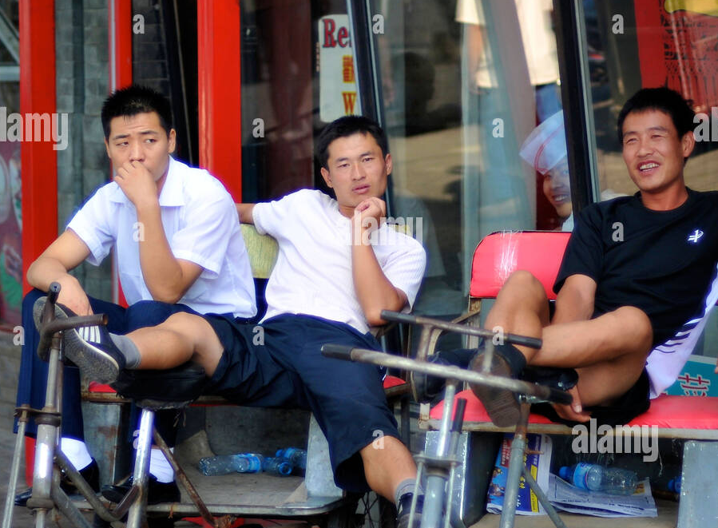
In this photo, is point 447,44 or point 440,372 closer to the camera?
point 440,372

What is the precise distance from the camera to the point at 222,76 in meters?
10.5

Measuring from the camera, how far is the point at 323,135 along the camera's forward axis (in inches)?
371

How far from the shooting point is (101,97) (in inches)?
535

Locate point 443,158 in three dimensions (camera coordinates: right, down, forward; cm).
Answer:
(43, -53, 1222)

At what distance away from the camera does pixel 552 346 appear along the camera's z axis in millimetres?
7284

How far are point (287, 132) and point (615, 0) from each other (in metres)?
3.13

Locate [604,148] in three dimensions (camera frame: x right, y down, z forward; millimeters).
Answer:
(1097, -516, 10735)

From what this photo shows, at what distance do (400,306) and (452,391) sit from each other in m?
2.56

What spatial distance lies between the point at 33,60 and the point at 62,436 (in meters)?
3.85

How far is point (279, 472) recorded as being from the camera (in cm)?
900

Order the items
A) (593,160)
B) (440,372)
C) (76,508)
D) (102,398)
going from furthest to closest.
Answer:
1. (593,160)
2. (102,398)
3. (76,508)
4. (440,372)

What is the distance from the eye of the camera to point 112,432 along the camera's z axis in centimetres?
866

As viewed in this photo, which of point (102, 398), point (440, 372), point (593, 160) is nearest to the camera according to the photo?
point (440, 372)

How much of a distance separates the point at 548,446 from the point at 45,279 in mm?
1895

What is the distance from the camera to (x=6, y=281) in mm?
15535

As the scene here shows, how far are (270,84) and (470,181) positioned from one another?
1.80 meters

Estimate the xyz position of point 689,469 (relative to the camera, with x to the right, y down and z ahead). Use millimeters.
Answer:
(1024, 636, 7455)

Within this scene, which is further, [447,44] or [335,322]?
[447,44]

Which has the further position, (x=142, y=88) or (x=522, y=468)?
(x=142, y=88)

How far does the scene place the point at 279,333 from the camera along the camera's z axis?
8.86 m

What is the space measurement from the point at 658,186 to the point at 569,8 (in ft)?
7.43

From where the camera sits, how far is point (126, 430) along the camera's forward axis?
344 inches
